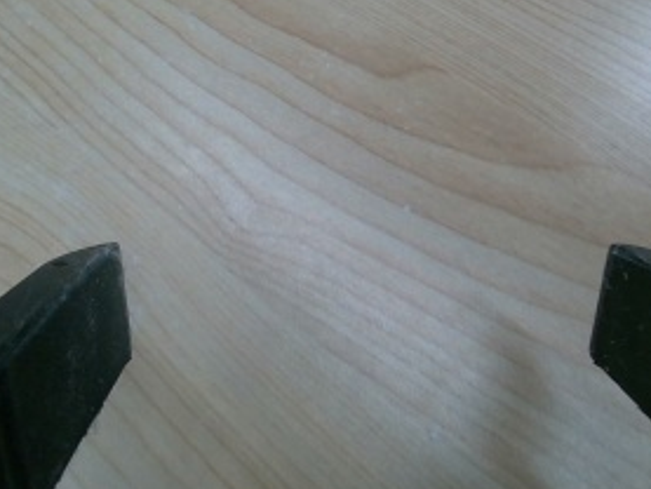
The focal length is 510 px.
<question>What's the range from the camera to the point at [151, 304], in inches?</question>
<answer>Around 4.9 in.</answer>
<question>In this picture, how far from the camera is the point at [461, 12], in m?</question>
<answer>Around 0.159 m.</answer>
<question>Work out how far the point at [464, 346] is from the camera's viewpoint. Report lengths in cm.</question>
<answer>Around 11.9 cm.</answer>
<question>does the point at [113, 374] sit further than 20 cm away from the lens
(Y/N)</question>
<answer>N.</answer>
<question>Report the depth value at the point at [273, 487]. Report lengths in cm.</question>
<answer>Around 10.8 cm.</answer>
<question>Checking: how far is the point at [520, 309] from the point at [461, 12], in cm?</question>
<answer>Around 9.5 cm.</answer>
